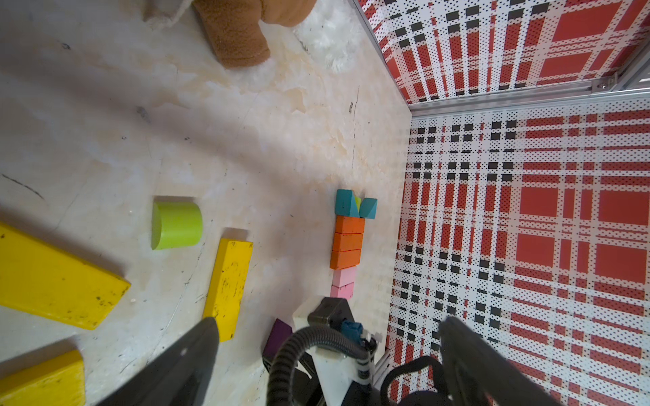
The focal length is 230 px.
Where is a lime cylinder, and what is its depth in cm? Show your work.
Pixel: (177, 223)
Endpoints: (177, 202), (177, 247)
Span in pixels = 247 − 202 = 45 px
Actual span ≈ 3.3 cm
Depth = focal length × actual span ÷ span in pixels = 230 × 3.3 ÷ 45 = 16.9 cm
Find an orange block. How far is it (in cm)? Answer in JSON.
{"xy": [346, 258], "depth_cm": 40.7}
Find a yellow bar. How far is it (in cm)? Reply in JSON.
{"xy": [84, 295], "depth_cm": 13.5}
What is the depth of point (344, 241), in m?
0.398
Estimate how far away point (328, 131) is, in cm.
35.3
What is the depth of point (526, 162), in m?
0.595
